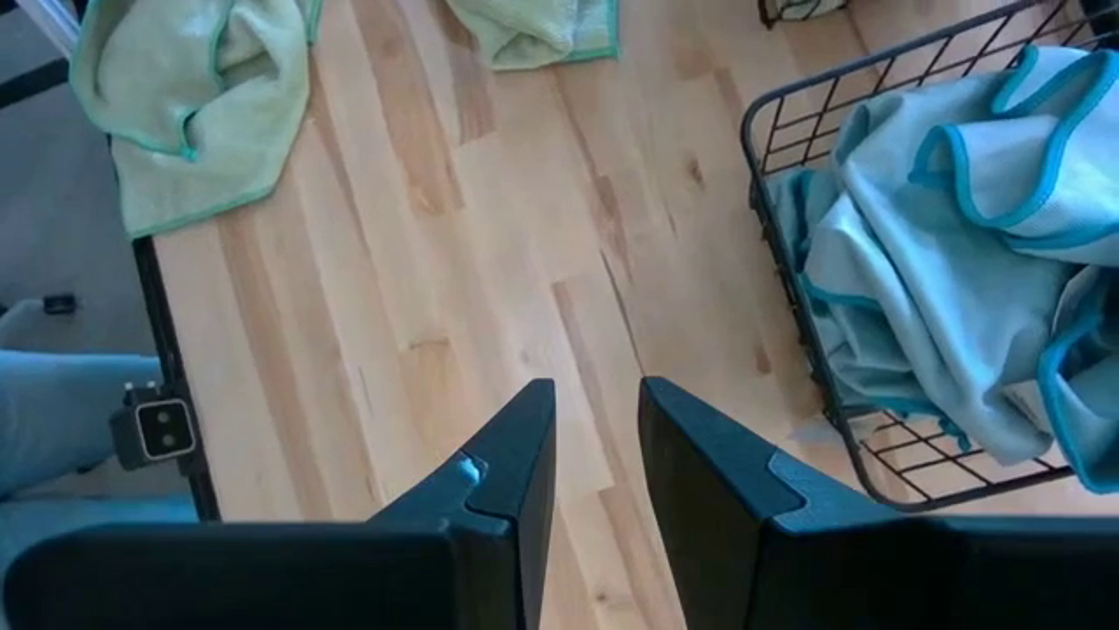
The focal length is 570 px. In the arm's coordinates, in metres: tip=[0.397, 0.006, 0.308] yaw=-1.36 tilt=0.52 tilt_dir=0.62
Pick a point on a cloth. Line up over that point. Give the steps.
Cloth: pixel (950, 224)
Where the gripper would land: (666, 386)
Gap right in the picture ≈ 0.150 m
Gap up in the picture ≈ 0.084 m
Picture right, in the arm's axes = (cos(yaw), sin(yaw)) = (cos(-1.36), sin(-1.36)) = (0.209, -0.978)
Picture up, in the arm's axes = (-sin(yaw), cos(yaw)) = (0.978, 0.209)
Move = gap right × picture right + gap up × picture up = 0.150 × (0.209, -0.978) + 0.084 × (0.978, 0.209) = (0.114, -0.129) m
Target = tip + move = (0.397, 0.006) + (0.114, -0.129) = (0.511, -0.123) m
Length of the move = √(0.114² + (-0.129)²) = 0.172 m
Lined up to begin with (within 0.02 m)? 0.172 ≥ 0.02, so no
